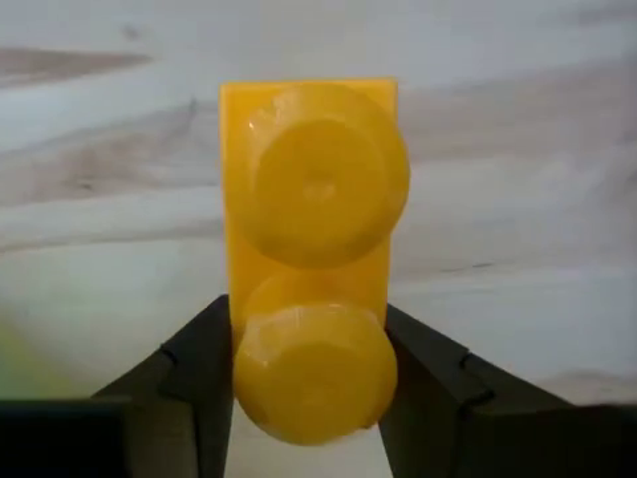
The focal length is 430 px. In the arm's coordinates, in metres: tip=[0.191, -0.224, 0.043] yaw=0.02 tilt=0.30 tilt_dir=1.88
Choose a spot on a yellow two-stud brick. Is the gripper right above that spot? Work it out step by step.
Yellow two-stud brick: pixel (313, 173)
Where the gripper would land: (302, 313)
Offset right in the picture ≈ 0.002 m
Offset up in the picture ≈ 0.032 m
Picture right, in the arm's axes = (cos(yaw), sin(yaw)) = (cos(0.02), sin(0.02)) = (1.000, 0.020)
Picture up, in the arm's axes = (-sin(yaw), cos(yaw)) = (-0.020, 1.000)
Move = offset right × picture right + offset up × picture up = 0.002 × (1.000, 0.020) + 0.032 × (-0.020, 1.000) = (0.001, 0.032) m
Target = tip + move = (0.191, -0.224) + (0.001, 0.032) = (0.192, -0.192) m
Length of the move = √(0.001² + 0.032²) = 0.032 m
Lined up (within 0.02 m)? 0.032 ≥ 0.02, so no
